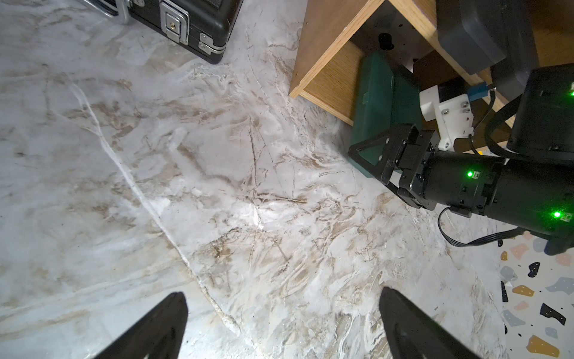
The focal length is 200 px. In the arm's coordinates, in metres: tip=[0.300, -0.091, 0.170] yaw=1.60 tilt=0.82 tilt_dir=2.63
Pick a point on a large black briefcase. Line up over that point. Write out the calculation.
Large black briefcase: pixel (186, 18)
Spot straight below the gripper: (217, 260)
Gap right in the image ≈ -0.055 m
Gap up in the image ≈ 0.231 m
Image right, in the arm's axes = (cos(yaw), sin(yaw)) = (cos(1.60), sin(1.60)) = (-0.029, 1.000)
Image up, in the arm's axes = (-sin(yaw), cos(yaw)) = (-1.000, -0.029)
Move = gap right * image right + gap up * image up = -0.055 * (-0.029, 1.000) + 0.231 * (-1.000, -0.029) = (-0.229, -0.062) m
Target = tip + move = (0.300, -0.091) + (-0.229, -0.062) = (0.071, -0.153) m
Distance to move = sqrt((-0.229)^2 + (-0.062)^2) = 0.237 m
Lined up to begin with (within 0.02 m)? 0.237 >= 0.02, so no
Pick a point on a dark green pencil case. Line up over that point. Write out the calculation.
Dark green pencil case: pixel (376, 102)
Spot straight below the gripper: (217, 260)
Gap right in the image ≈ 0.220 m
Gap up in the image ≈ 0.219 m
Image right, in the arm's axes = (cos(yaw), sin(yaw)) = (cos(1.60), sin(1.60)) = (-0.029, 1.000)
Image up, in the arm's axes = (-sin(yaw), cos(yaw)) = (-1.000, -0.029)
Move = gap right * image right + gap up * image up = 0.220 * (-0.029, 1.000) + 0.219 * (-1.000, -0.029) = (-0.225, 0.214) m
Target = tip + move = (0.300, -0.091) + (-0.225, 0.214) = (0.075, 0.123) m
Distance to move = sqrt((-0.225)^2 + 0.214^2) = 0.311 m
Lined up to begin with (within 0.02 m)? 0.311 >= 0.02, so no
